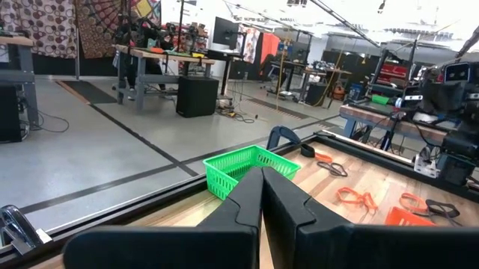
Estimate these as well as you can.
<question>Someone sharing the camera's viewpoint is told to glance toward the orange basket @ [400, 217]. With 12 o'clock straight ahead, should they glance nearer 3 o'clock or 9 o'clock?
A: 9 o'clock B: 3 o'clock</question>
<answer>B</answer>
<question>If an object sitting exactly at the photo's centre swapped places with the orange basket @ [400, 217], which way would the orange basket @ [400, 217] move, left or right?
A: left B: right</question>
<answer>A</answer>
